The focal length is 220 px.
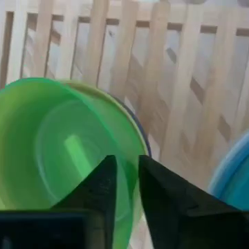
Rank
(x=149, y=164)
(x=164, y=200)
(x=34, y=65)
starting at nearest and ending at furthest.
1. (x=164, y=200)
2. (x=149, y=164)
3. (x=34, y=65)

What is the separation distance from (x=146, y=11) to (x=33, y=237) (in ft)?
0.66

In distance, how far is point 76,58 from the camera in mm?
208

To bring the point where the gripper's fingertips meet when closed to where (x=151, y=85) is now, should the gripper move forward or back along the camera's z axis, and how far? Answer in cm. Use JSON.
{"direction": "forward", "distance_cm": 8.8}

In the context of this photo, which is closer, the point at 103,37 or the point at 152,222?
the point at 152,222

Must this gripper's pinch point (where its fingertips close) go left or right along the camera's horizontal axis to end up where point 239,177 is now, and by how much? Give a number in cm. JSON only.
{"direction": "right", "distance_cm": 5.7}

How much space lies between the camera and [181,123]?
0.20m

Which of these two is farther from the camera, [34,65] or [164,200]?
[34,65]

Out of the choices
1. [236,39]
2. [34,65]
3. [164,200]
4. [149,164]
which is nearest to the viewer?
[164,200]

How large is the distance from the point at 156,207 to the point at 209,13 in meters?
0.17

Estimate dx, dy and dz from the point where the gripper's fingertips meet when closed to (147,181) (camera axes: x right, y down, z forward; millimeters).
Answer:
(7, 2, -24)

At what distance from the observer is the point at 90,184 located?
7.2cm

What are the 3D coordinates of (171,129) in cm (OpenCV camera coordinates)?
(4.0, 0.5, 19.6)

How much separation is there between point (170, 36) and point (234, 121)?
88mm

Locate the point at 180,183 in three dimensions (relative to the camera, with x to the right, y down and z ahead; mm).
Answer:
(18, 20, 76)

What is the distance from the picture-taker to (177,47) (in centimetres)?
19.2

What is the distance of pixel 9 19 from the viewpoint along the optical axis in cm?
21.8

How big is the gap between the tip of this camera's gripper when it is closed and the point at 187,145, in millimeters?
101

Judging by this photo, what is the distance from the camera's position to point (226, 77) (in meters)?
0.19

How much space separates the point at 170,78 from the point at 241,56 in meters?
0.06

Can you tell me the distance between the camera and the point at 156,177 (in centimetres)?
8.0

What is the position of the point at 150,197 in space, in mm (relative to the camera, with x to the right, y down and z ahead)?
(9, 27, 84)

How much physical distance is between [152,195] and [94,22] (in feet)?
0.57

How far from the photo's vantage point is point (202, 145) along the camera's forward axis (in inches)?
7.60

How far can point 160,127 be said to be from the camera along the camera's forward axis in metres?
0.20

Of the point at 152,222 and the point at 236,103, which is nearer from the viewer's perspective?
the point at 152,222

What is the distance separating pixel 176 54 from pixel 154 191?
0.472ft
